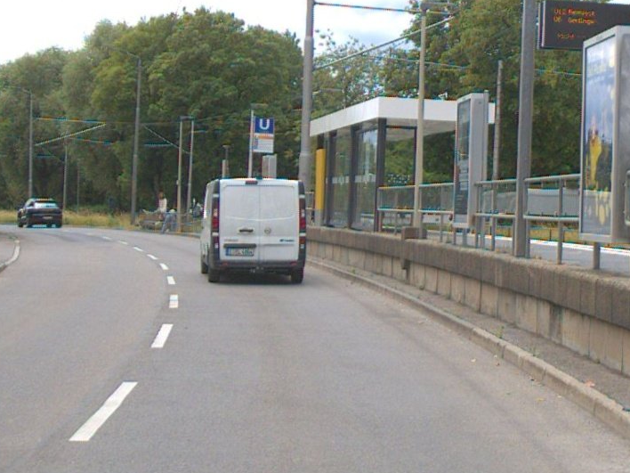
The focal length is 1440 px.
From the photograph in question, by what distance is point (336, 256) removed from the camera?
116ft

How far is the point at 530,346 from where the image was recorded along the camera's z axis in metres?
14.5

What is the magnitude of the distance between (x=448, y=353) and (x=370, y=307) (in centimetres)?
666

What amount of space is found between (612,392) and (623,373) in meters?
1.20

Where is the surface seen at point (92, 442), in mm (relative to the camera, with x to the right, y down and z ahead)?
(-1424, 1258, 9366)

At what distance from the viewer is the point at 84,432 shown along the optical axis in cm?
961

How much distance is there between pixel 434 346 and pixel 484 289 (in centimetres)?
324

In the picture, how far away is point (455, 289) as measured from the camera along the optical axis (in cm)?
2133

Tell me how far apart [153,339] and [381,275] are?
12.8 meters

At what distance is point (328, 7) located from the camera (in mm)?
43672

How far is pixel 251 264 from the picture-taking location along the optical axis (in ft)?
88.3

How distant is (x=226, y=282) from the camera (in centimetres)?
2841

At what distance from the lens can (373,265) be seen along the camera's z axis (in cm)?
3026

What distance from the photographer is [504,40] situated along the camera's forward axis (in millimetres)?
67720

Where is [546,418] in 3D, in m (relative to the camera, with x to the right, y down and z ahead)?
(1.71, 1.27, 10.55)

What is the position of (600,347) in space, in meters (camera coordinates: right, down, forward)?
(2.60, 0.96, 12.97)
